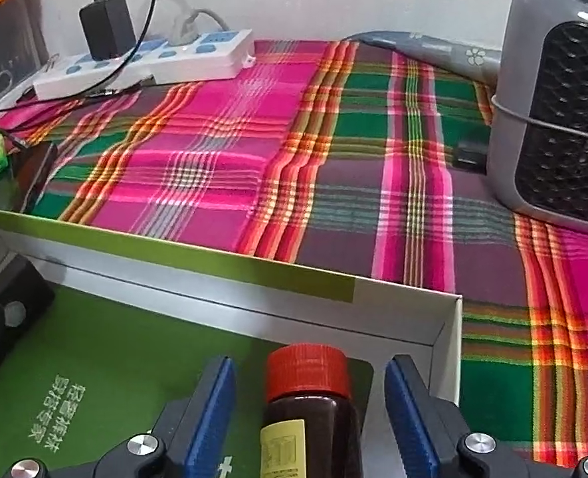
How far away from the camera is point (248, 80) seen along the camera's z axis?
339 mm

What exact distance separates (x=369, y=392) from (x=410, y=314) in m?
0.032

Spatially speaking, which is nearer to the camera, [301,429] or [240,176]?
[301,429]

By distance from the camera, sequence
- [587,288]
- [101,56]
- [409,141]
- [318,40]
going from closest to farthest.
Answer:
[587,288] < [409,141] < [101,56] < [318,40]

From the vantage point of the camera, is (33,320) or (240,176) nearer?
(33,320)

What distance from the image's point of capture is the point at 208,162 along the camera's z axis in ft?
0.794

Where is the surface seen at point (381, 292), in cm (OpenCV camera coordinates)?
(3.0, 1.8, 13.6)

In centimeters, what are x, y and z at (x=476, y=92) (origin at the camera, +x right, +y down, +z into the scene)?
(15.3, -12.7, 30.7)

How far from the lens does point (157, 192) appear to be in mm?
236

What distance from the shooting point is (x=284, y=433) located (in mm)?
104

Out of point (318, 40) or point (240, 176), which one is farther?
point (318, 40)

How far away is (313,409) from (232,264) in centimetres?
6.3

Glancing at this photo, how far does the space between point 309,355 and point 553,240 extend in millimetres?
150

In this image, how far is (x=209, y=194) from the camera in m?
0.230

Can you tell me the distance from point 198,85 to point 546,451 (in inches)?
14.18

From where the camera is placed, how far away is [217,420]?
0.302 feet

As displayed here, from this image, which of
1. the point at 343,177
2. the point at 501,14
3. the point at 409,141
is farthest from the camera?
the point at 501,14

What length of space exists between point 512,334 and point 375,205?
0.315 feet

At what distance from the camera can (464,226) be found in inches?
7.66

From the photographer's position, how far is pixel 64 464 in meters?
0.121

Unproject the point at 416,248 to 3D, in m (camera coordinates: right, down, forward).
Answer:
(0.058, 0.004, 0.190)

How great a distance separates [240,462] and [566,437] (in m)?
0.123

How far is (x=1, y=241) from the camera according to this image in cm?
19.0
